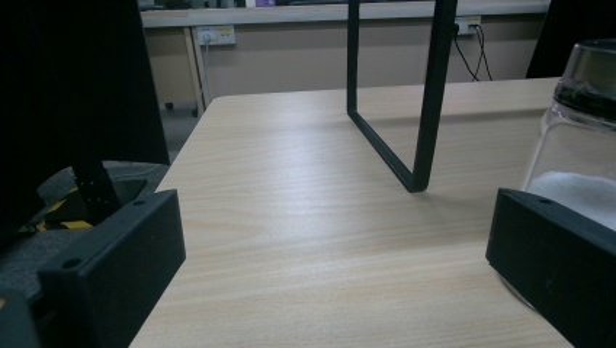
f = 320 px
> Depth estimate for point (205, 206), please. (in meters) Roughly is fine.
0.21 m
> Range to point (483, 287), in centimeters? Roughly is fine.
15 cm
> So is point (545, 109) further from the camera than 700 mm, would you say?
no
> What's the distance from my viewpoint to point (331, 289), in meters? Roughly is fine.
0.15 m
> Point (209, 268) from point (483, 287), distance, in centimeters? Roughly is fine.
13 cm
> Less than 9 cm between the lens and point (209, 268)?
no
